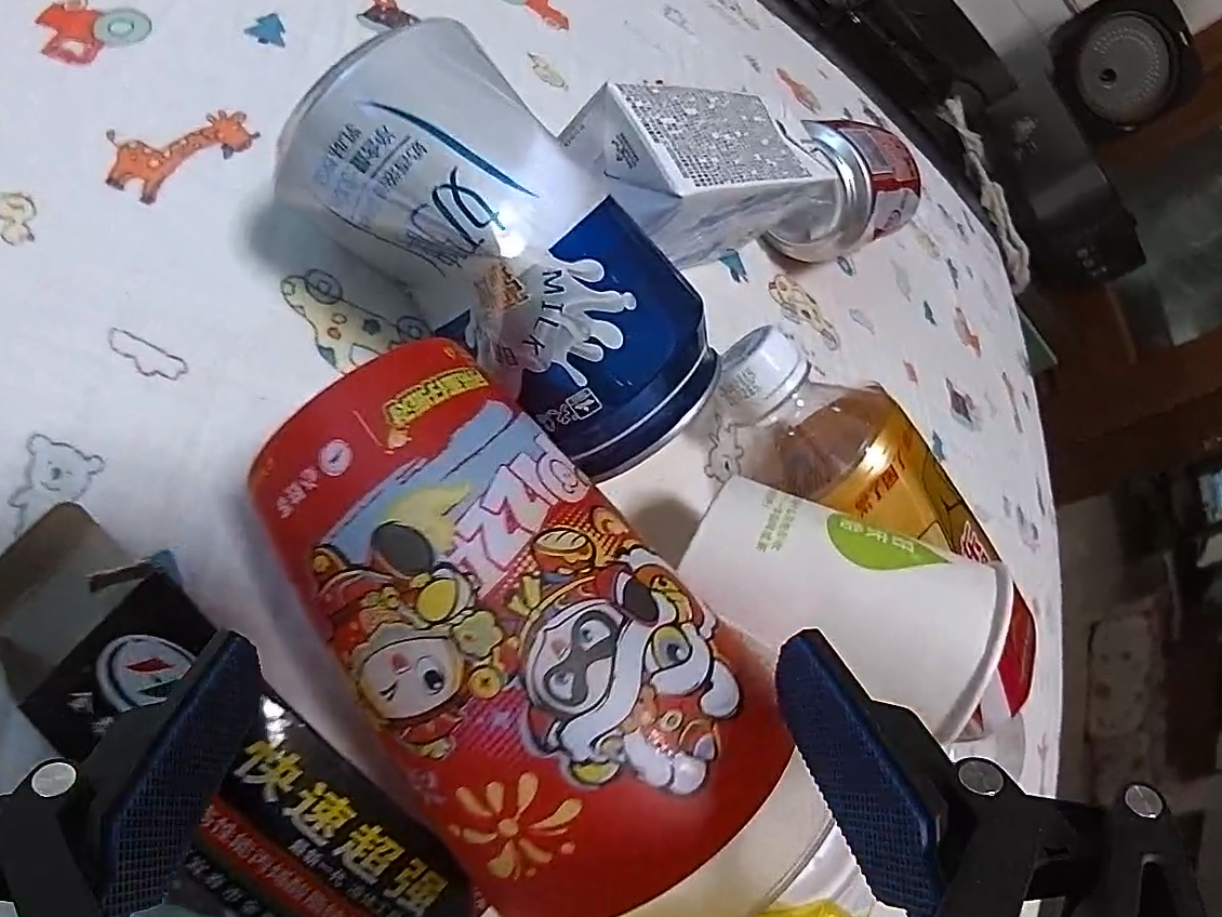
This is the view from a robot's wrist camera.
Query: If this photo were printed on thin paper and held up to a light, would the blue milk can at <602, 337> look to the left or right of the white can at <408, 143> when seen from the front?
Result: right
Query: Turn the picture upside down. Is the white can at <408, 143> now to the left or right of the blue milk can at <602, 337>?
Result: right
